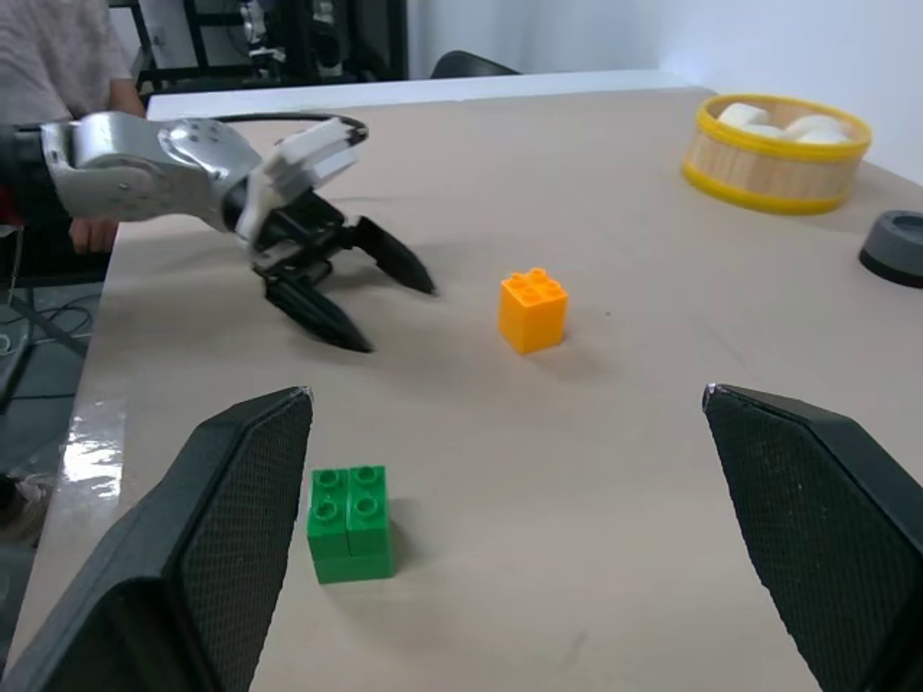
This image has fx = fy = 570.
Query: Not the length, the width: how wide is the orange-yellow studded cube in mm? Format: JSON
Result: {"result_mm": 39}
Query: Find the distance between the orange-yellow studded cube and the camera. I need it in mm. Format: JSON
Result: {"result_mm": 335}
